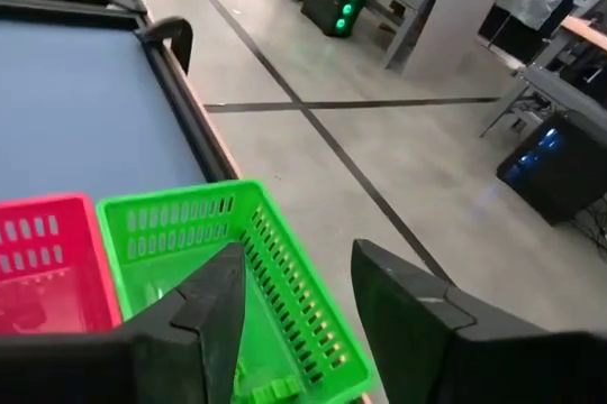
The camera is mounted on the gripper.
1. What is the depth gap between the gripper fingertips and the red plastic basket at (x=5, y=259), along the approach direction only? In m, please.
Looks like 0.092 m.
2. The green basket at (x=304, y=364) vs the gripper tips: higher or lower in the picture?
In the picture, the green basket at (x=304, y=364) appears lower than the gripper tips.
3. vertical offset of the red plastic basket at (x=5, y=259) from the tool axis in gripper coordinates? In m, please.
Move 0.051 m down.
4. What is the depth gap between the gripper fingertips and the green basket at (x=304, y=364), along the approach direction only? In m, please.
Looks like 0.086 m.
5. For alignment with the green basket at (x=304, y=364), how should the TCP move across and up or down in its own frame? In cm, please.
Move the gripper 1.7 cm to the right and 12.3 cm down.
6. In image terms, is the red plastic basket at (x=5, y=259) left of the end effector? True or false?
True
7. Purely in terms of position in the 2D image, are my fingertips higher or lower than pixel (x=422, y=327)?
The fingertips are higher in the 2D image.
